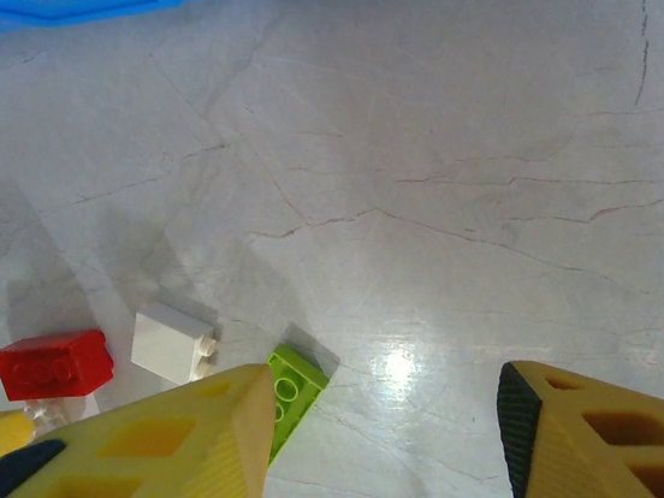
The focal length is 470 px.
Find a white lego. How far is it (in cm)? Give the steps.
Position in the image: (175, 344)
Edges: (134, 328), (208, 361)
Apparent size = sqrt((208 - 134)^2 + (361 - 328)^2) = 81 px
Physical size ≈ 4.3 cm
Depth = focal length * physical size / apparent size = 470 * 4.3 / 81 = 25.0 cm
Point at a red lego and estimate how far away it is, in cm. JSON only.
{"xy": [63, 365], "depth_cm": 26.2}
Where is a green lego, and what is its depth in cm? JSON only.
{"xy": [301, 383], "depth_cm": 23.5}
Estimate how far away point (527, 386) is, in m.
0.078
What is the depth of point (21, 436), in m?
0.281
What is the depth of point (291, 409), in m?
0.238
